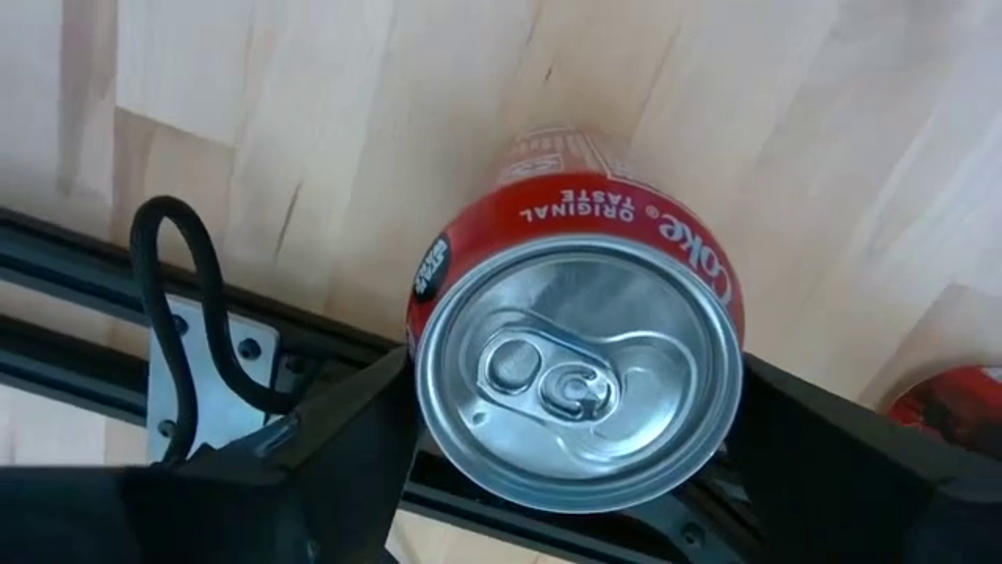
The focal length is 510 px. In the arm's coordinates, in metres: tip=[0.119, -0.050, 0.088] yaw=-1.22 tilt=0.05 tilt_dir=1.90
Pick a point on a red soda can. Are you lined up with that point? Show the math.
Red soda can: pixel (572, 390)
Going straight down, the gripper lands at: (552, 375)
Gap right in the image ≈ 0.002 m
Gap up in the image ≈ 0.009 m (measured in the arm's xy plane; from this camera angle, the point appears below the landing spot)
Image right, in the arm's axes = (cos(yaw), sin(yaw)) = (cos(-1.22), sin(-1.22)) = (0.344, -0.939)
Image up, in the arm's axes = (-sin(yaw), cos(yaw)) = (0.939, 0.344)
Move = gap right × image right + gap up × image up = 0.002 × (0.344, -0.939) + 0.009 × (0.939, 0.344) = (0.009, 0.001) m
New position = tip + move = (0.119, -0.050) + (0.009, 0.001) = (0.128, -0.049) m
Length of the move = √(0.009² + 0.001²) = 0.009 m
Lined up (within 0.02 m)? 0.009 < 0.02, so yes
